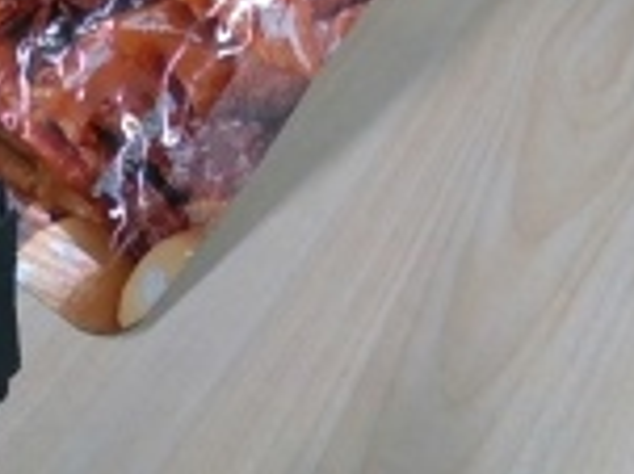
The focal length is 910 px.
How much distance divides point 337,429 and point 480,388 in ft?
0.095

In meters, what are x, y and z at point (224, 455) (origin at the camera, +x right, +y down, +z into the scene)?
(-0.016, 0.038, 0.162)

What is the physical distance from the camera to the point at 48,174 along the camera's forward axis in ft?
0.596

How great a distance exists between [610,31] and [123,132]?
132 mm

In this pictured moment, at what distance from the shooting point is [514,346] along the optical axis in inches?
7.16

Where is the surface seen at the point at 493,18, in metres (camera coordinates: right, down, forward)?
(0.046, -0.057, 0.237)

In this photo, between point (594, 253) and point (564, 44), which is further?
point (564, 44)

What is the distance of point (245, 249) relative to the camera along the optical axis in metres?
0.187

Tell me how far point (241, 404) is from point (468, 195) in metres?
0.070

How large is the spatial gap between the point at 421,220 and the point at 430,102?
0.115ft

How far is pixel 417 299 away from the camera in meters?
0.185

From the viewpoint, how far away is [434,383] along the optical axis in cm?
17.5

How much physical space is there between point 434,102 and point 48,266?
0.319 feet

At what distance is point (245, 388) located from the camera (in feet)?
0.556

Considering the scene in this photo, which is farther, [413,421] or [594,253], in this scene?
[594,253]

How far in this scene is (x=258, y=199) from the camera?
0.195 metres

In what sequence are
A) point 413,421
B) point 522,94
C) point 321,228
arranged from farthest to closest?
point 522,94
point 321,228
point 413,421

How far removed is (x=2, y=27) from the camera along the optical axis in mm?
187

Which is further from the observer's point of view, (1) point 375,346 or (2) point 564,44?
(2) point 564,44

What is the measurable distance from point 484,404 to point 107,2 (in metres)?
0.112

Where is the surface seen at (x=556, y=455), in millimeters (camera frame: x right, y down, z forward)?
(43, 39, 170)

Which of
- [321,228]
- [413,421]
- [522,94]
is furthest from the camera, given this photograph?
[522,94]

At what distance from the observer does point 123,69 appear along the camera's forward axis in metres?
0.185
